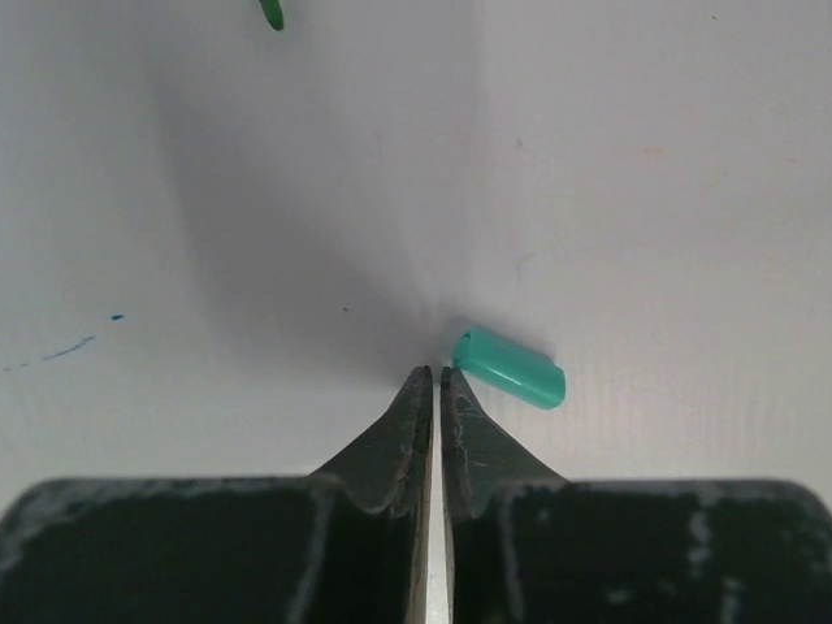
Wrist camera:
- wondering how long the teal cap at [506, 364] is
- approximately 3.2 centimetres
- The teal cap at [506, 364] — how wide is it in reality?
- approximately 1.3 centimetres
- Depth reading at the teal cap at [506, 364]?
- approximately 14.8 centimetres
